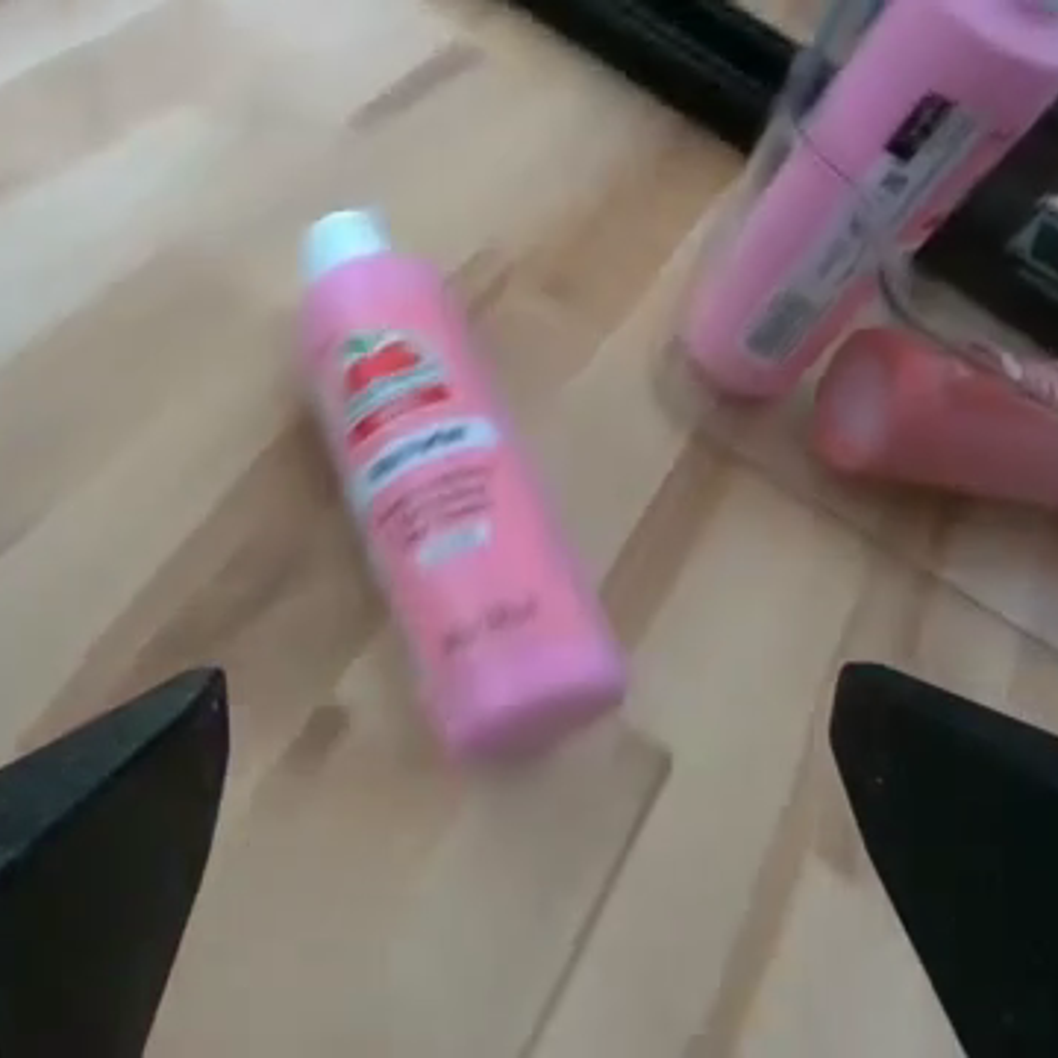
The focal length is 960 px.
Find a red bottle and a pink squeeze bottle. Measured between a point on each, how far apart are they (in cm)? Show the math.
Red bottle: at (1027, 427), depth ≈ 30.7 cm
Pink squeeze bottle: at (439, 504), depth ≈ 22.9 cm
Difference in the image plane ≈ 19.3 cm
Depth difference = 30.7 - 22.9 = 7.8 cm
Straight-line distance = sqrt(difference in the image plane^2 + depth difference^2) = sqrt(19.3^2 + 7.8^2) = 20.8 cm
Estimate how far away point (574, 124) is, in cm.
39.8
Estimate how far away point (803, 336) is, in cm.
30.6
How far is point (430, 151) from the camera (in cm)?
36.5
